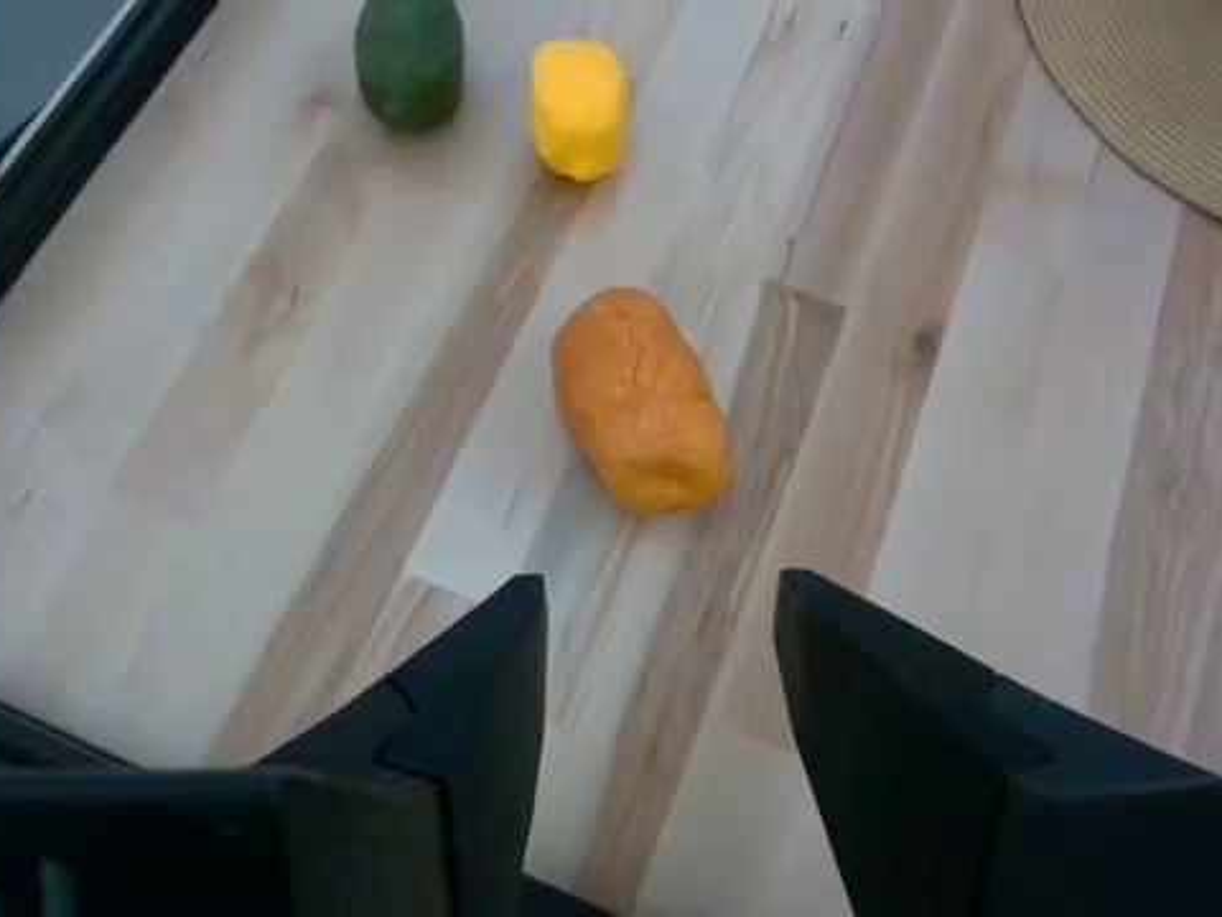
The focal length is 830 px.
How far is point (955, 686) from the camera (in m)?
0.07
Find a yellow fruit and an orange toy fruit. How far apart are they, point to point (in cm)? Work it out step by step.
Yellow fruit: pixel (579, 77), depth ≈ 36.1 cm
Orange toy fruit: pixel (640, 411), depth ≈ 30.2 cm
Offset across the image ≈ 15.2 cm
Depth offset = 36.1 - 30.2 = 5.9 cm
Straight-line distance = √(offset across the image² + depth offset²) = √(15.2² + 5.9²) = 16.3 cm
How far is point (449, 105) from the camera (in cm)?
39.2
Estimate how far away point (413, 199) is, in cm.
39.2
